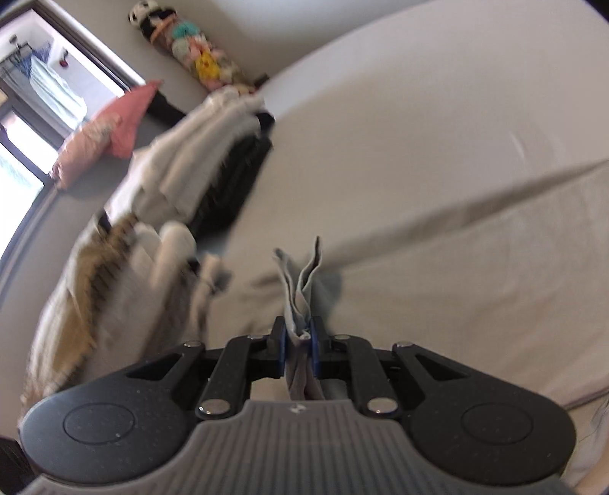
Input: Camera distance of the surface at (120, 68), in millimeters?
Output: 1227
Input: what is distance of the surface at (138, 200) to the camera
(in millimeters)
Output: 308
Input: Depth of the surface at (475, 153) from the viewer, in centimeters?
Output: 21.5
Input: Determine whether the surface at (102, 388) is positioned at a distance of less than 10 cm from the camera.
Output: Yep
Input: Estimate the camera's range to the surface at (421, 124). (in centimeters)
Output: 28.3
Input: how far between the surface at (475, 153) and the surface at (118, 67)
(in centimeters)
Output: 198.9
